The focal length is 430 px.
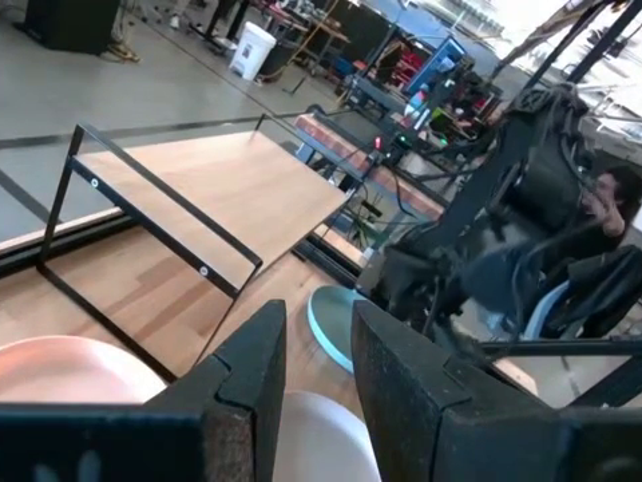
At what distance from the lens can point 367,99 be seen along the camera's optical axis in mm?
3319

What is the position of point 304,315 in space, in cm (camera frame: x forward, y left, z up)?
(65.4, 2.7, -11.2)

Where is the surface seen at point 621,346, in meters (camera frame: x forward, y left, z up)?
(0.697, -0.458, -0.162)

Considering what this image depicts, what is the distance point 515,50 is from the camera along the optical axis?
12.122ft

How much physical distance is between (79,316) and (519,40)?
4341 mm

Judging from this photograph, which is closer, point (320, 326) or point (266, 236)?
point (266, 236)

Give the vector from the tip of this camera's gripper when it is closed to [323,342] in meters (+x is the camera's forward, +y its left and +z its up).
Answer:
(0.494, 0.000, -0.121)

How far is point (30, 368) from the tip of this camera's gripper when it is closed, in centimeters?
36.2

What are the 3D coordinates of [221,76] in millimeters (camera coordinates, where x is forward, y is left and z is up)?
(4962, 1167, 1904)

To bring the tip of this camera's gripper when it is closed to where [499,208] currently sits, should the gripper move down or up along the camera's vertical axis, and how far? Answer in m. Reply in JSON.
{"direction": "up", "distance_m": 0.055}

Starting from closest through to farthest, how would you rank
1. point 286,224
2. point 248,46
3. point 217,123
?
point 286,224 → point 217,123 → point 248,46

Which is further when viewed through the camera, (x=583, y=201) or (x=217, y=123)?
(x=217, y=123)

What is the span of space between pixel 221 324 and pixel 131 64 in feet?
13.587

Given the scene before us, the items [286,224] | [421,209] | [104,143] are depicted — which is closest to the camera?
[104,143]

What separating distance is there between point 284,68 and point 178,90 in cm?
130.7

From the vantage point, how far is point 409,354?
77mm

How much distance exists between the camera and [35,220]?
1719 mm

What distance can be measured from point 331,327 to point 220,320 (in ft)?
0.625

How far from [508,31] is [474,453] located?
14.835 feet

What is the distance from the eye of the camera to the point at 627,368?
69.5 cm

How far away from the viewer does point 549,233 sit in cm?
47.2

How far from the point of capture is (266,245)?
444 mm

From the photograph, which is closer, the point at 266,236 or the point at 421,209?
the point at 266,236

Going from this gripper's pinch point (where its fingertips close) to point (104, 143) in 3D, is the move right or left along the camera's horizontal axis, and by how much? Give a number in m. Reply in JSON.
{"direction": "left", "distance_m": 0.191}

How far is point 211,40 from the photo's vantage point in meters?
5.119

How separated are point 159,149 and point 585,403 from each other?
0.753m

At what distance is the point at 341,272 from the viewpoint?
0.803 metres
